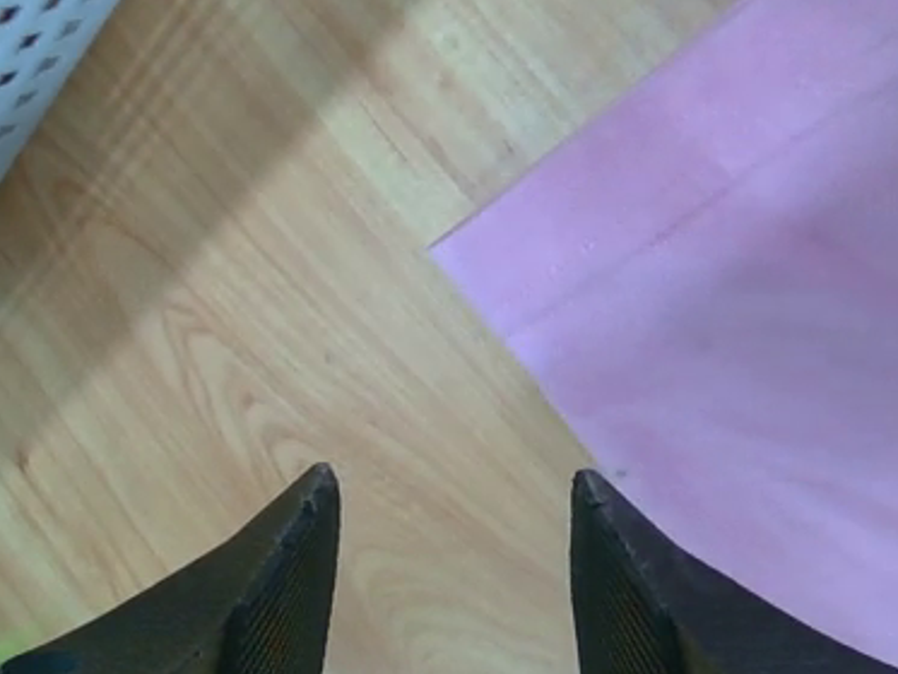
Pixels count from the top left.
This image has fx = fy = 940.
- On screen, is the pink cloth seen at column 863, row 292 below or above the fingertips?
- above
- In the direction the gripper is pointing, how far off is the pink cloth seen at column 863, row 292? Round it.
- 4 centimetres
